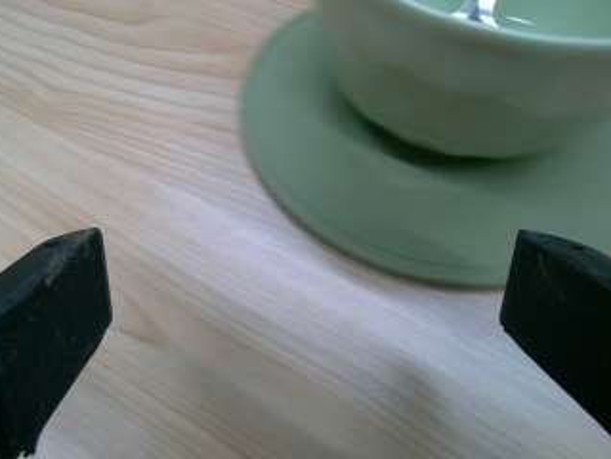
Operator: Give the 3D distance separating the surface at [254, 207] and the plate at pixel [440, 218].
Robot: 0.063 meters
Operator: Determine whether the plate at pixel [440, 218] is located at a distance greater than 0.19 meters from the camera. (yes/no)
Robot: No
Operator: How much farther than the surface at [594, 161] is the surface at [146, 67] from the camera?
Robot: 0.025 meters
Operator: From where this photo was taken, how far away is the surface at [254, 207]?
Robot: 0.146 meters
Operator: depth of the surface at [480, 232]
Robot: 0.140 meters
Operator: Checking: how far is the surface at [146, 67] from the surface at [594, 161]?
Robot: 0.184 meters
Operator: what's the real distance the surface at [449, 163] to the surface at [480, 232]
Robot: 0.028 meters
